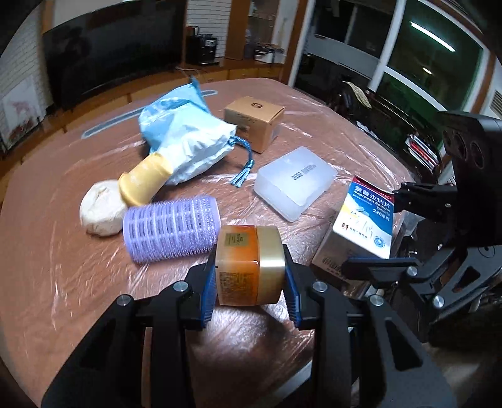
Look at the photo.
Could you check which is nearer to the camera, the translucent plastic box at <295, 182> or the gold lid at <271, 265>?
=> Measured from the camera, the closer of the translucent plastic box at <295, 182> and the gold lid at <271, 265> is the gold lid.
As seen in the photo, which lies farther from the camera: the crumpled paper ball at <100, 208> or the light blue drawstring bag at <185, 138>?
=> From the camera's viewpoint, the farther of the crumpled paper ball at <100, 208> and the light blue drawstring bag at <185, 138> is the light blue drawstring bag.
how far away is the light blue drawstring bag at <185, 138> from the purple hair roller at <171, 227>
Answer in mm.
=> The vector from the purple hair roller at <171, 227> to the light blue drawstring bag at <185, 138> has a length of 84 millimetres.
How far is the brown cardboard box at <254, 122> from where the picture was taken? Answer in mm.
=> In camera coordinates, the brown cardboard box at <254, 122> has a depth of 202 millimetres.
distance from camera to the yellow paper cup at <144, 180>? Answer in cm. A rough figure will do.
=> The yellow paper cup at <144, 180> has a depth from the camera of 13 centimetres.
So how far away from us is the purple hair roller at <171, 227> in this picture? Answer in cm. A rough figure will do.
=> The purple hair roller at <171, 227> sits 12 centimetres from the camera.
